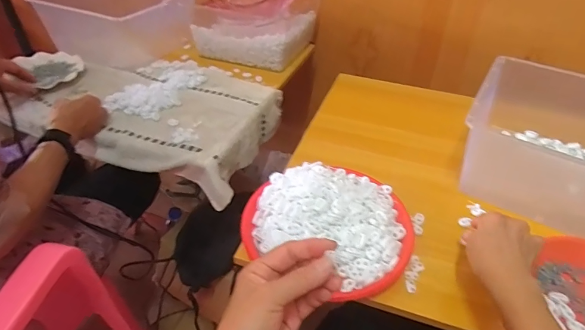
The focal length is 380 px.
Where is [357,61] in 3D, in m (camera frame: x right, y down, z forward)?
(0.195, -0.305, 1.099)

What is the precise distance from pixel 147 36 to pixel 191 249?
0.494m

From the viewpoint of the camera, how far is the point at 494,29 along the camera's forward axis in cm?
92.5

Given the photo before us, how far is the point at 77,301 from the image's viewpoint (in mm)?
602

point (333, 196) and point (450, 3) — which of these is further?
point (450, 3)

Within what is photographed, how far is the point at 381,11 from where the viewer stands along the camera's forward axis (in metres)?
1.014

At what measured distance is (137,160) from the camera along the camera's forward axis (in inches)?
27.96

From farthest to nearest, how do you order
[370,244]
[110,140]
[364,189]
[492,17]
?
1. [492,17]
2. [110,140]
3. [364,189]
4. [370,244]

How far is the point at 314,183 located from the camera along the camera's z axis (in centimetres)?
57.1

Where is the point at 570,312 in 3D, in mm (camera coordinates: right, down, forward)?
(347, 183, 464)

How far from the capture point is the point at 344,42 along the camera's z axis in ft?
3.566

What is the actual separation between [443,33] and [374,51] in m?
0.191

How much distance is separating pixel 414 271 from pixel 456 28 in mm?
722

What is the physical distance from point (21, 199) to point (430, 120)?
0.740 meters

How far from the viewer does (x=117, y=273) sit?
0.843m

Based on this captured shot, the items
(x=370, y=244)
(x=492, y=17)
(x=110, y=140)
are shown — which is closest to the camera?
(x=370, y=244)

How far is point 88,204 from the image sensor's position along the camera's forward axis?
2.343 feet

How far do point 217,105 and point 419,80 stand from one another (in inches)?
23.61

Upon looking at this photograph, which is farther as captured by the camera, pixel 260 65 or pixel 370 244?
pixel 260 65

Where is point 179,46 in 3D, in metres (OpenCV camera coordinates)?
(-0.294, -0.314, 1.004)

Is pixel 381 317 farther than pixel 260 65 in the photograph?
No

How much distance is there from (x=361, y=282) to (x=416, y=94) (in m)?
0.501

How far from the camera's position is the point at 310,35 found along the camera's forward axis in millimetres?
1028
